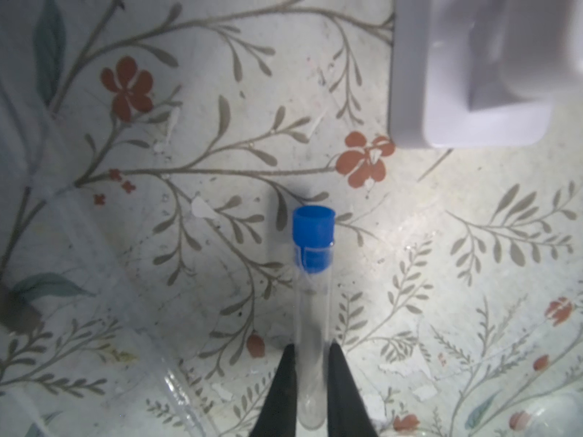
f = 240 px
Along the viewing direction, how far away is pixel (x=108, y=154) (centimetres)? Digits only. 8.3
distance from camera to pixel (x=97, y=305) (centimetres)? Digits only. 9.7
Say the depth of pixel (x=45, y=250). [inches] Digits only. 3.6
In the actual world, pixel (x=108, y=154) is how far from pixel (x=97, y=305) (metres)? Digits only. 0.053
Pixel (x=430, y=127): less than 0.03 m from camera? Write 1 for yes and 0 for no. 0
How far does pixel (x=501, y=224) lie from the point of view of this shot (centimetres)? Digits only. 8.5
